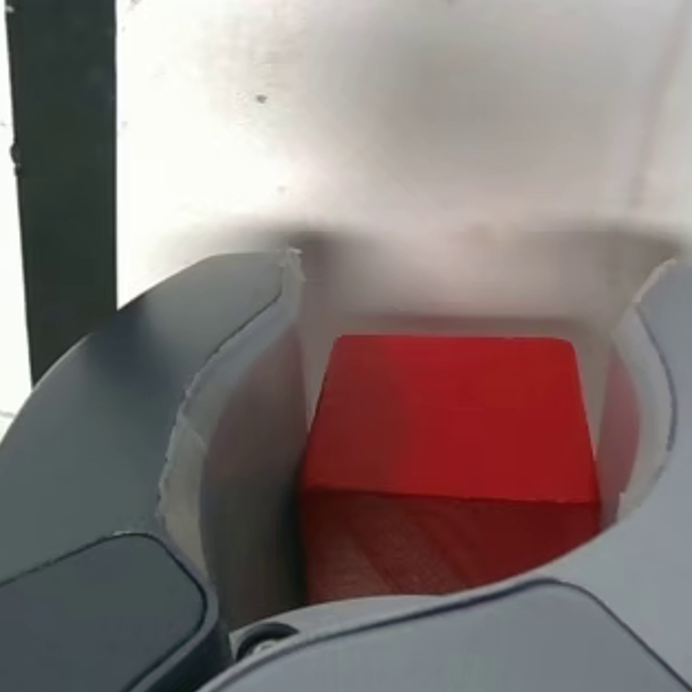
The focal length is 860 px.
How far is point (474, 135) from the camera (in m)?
0.147
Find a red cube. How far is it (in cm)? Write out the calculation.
Position in the image: (446, 481)
Edge pixels: (299, 471), (590, 451)
Size in the image = √((590 - 299)² + (471 - 451)²) = 292 px
True size ≈ 4.0 cm
Depth = focal length × true size / size in the image = 860 × 4.0 / 292 = 11.8 cm
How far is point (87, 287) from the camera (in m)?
0.175
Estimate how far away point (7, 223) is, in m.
0.170
